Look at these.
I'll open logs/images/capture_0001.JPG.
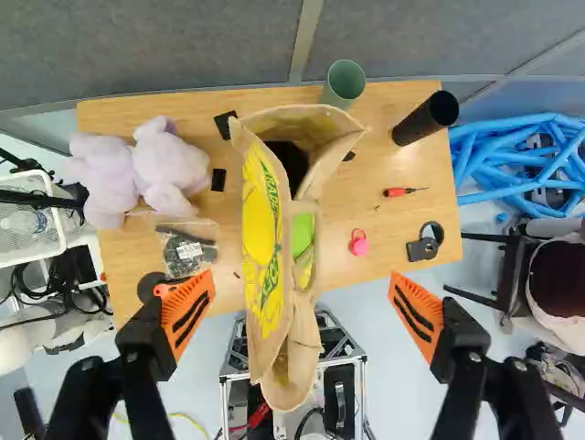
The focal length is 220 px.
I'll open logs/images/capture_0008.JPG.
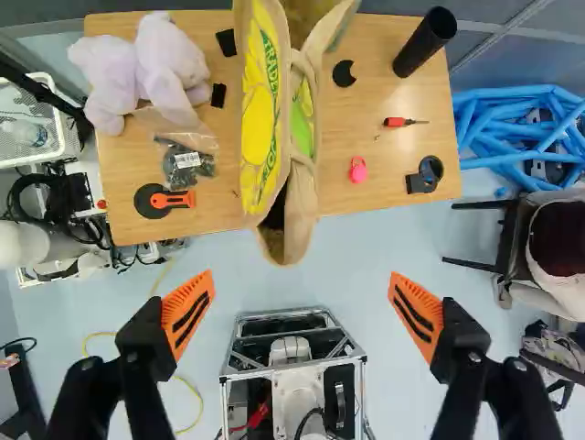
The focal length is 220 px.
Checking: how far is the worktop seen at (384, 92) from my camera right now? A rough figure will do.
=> The worktop seen at (384, 92) lies at roughly 669mm from the camera.
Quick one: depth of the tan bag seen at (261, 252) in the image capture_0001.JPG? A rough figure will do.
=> Along the camera's viewing axis, the tan bag seen at (261, 252) in the image capture_0001.JPG is 491mm out.
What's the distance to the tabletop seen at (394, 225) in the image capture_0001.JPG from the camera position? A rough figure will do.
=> The scene depth at the tabletop seen at (394, 225) in the image capture_0001.JPG is 682mm.
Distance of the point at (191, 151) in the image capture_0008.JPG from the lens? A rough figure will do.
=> The point at (191, 151) in the image capture_0008.JPG is at a depth of 550mm.
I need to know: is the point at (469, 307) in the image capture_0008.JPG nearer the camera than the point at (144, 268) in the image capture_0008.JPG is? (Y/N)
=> N
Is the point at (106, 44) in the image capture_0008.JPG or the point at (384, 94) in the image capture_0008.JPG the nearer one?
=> Of the point at (106, 44) in the image capture_0008.JPG and the point at (384, 94) in the image capture_0008.JPG, the camera is closer to the point at (106, 44) in the image capture_0008.JPG.
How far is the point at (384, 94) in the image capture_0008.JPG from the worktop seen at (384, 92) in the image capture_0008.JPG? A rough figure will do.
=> The estimated distance from the worktop seen at (384, 92) in the image capture_0008.JPG to the point at (384, 94) in the image capture_0008.JPG is 8mm.
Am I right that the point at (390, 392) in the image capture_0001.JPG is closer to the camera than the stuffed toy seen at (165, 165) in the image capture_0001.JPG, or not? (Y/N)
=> N
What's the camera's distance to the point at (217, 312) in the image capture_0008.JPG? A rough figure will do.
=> The point at (217, 312) in the image capture_0008.JPG is at a depth of 1231mm.
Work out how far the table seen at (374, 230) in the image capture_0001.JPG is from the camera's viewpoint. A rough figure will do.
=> Relative to the camera, the table seen at (374, 230) in the image capture_0001.JPG sits at a depth of 671mm.
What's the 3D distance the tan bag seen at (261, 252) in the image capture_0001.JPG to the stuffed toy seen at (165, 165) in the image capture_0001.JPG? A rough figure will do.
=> Between the tan bag seen at (261, 252) in the image capture_0001.JPG and the stuffed toy seen at (165, 165) in the image capture_0001.JPG, the distance is 254mm.
